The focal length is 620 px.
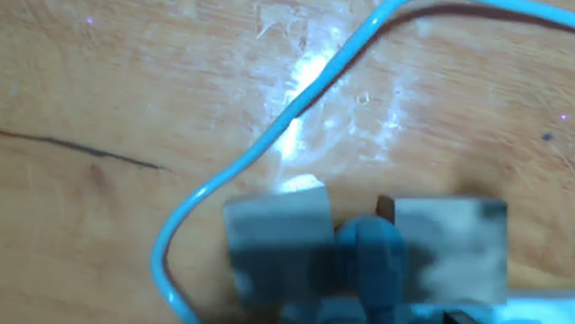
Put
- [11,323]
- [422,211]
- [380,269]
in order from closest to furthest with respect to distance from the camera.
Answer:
[380,269] < [422,211] < [11,323]

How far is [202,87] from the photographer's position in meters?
0.33

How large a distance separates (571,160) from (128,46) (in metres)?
0.24

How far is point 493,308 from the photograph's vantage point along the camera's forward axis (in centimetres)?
29.8

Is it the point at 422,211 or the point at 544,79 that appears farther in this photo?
the point at 544,79

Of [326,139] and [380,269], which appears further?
[326,139]

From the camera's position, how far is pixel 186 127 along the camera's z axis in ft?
1.09

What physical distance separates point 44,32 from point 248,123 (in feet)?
0.39

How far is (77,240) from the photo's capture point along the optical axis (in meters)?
0.33

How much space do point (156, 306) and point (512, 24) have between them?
9.48 inches

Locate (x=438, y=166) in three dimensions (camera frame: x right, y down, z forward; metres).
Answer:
(0.080, 0.002, 0.334)

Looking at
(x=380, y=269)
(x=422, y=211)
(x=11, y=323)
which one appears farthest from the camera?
(x=11, y=323)

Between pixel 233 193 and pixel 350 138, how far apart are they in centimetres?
6.9

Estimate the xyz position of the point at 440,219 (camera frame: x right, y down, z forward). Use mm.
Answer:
(69, 26, 282)

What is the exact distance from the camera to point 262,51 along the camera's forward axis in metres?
0.33

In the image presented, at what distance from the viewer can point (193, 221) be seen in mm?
332

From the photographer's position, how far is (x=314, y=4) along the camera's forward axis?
33.4 cm

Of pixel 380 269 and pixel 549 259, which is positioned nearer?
pixel 380 269

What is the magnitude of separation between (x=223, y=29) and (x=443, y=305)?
17.9cm

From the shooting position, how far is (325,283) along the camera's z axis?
11.17 inches

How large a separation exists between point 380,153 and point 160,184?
0.12m

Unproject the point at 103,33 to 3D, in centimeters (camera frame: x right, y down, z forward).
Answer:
(-9.8, -6.8, 33.2)

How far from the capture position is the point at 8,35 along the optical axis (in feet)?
1.09
